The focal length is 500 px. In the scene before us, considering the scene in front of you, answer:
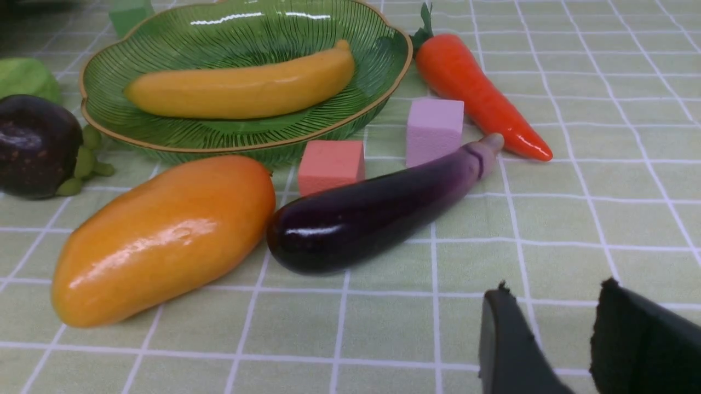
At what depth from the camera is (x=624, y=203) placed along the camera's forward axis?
29.7 centimetres

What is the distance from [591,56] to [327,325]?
0.333 meters

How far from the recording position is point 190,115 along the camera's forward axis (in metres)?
0.377

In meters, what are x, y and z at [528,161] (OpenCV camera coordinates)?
(0.111, -0.029, 0.330)

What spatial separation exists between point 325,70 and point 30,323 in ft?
0.814

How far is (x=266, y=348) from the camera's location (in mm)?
241

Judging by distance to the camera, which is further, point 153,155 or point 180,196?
point 153,155

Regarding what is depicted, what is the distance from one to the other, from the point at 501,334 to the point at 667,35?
464 mm

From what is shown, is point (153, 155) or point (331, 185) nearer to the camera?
point (331, 185)

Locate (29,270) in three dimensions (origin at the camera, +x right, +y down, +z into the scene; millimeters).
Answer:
(-191, 37, 287)

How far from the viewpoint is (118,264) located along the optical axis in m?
0.225

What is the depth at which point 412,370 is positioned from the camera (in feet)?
0.749

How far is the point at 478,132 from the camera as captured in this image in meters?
0.356

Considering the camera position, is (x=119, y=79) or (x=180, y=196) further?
(x=119, y=79)

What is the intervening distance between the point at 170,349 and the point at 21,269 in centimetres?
11.6

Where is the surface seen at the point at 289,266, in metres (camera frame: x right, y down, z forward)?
(-0.036, 0.030, 0.249)

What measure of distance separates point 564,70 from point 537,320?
0.252 meters

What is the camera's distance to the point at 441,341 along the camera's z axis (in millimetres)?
238

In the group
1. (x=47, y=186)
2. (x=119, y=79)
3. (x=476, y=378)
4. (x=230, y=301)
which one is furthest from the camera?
(x=119, y=79)

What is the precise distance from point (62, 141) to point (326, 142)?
6.27 inches

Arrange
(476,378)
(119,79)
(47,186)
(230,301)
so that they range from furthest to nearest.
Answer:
(119,79), (47,186), (230,301), (476,378)

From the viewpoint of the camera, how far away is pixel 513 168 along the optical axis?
326 millimetres

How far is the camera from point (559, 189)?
310 mm
